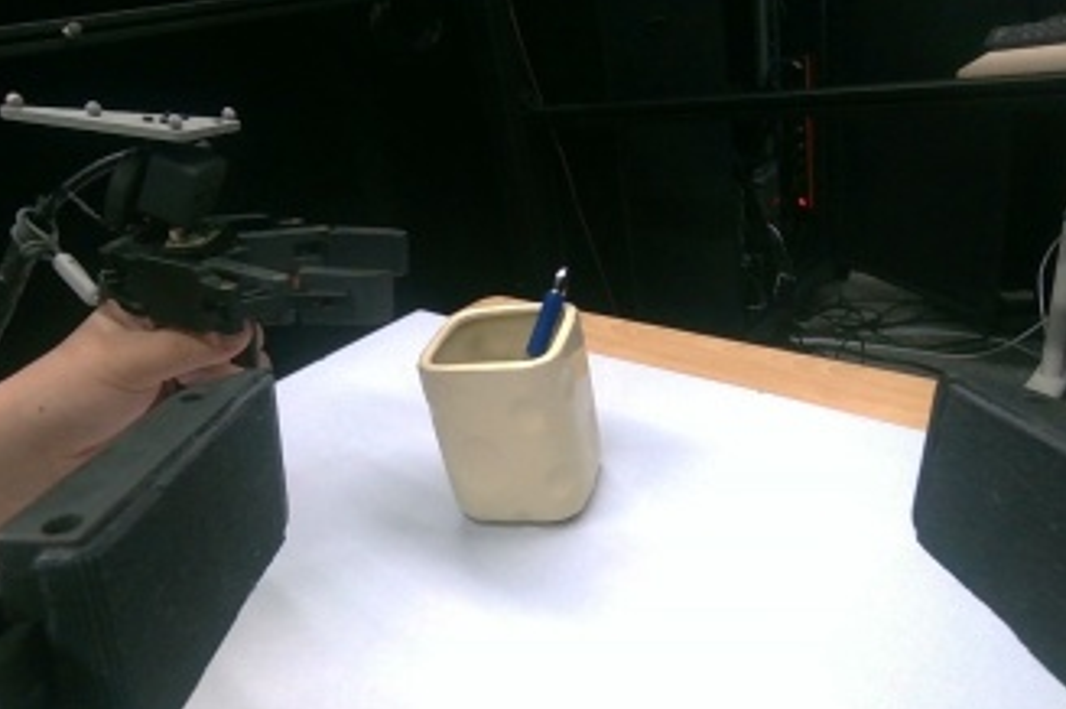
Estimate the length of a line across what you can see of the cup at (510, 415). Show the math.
Actual size ≈ 12.8 cm
Endpoints: (496, 307), (525, 520)
Size in pixels = √((525 − 496)² + (520 − 307)²) = 215 px
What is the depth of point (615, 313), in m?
1.703
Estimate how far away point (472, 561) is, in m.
0.393
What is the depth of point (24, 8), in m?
0.987
